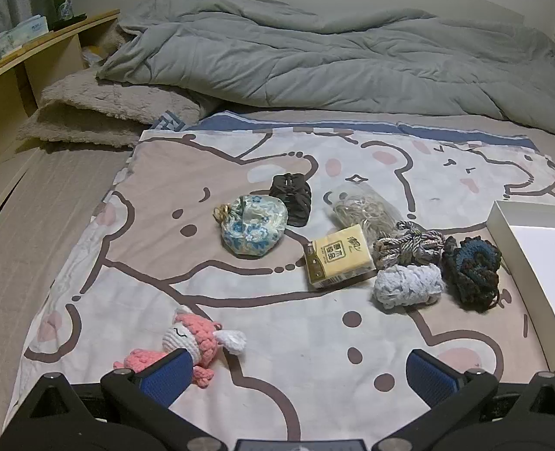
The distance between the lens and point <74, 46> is 793 mm.
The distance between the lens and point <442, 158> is 583 mm.
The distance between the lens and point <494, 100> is 758 mm.
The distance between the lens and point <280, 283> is 381 mm.
